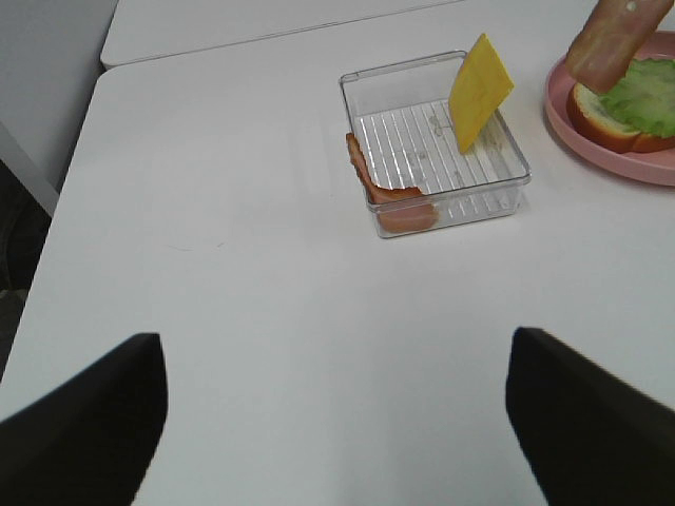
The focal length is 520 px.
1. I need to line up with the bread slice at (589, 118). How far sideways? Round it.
23cm to the right
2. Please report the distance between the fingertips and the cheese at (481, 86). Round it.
around 42cm
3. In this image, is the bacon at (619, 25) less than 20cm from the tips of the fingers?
no
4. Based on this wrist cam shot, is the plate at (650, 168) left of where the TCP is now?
no
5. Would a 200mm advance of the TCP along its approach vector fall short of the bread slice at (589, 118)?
yes
